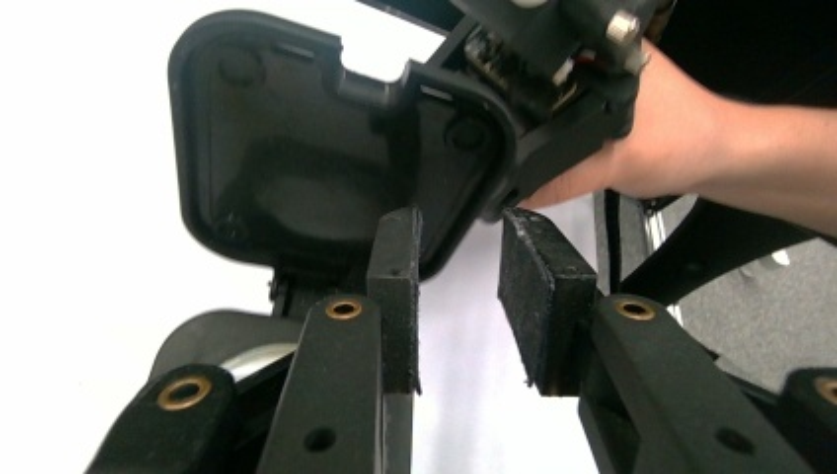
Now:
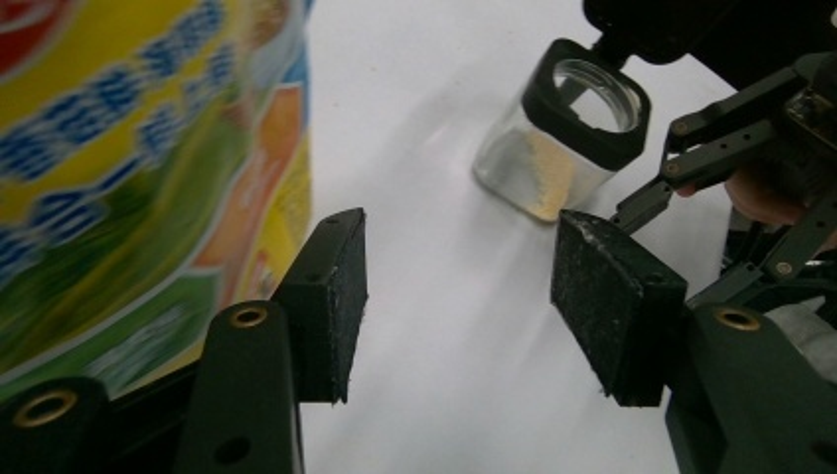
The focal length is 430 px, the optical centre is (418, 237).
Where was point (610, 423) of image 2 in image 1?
out of view
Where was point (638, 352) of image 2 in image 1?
on the gripper
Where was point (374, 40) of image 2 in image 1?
out of view
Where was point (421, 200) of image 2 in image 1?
out of view
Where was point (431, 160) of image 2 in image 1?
out of view
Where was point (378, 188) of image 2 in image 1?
out of view
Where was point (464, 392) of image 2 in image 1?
out of view
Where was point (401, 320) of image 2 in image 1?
out of view
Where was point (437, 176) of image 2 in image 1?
out of view
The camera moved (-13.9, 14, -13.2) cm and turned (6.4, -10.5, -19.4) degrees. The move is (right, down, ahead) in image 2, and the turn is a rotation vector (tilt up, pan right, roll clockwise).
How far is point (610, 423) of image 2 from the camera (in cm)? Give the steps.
Match in image 1: out of view, so can't triangulate
Estimated depth ≈ 24.7 cm
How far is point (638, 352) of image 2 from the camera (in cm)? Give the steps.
Match in image 1: it moves with the camera, so can't triangulate
Estimated depth ≈ 7.4 cm
